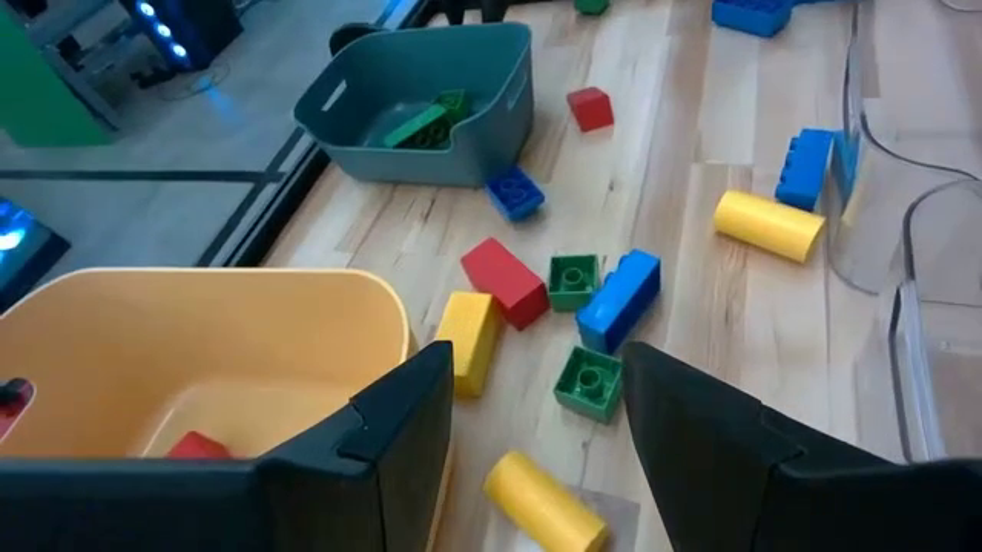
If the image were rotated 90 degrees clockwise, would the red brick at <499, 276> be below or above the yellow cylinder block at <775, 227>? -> above
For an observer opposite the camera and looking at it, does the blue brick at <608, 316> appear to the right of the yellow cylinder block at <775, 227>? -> yes
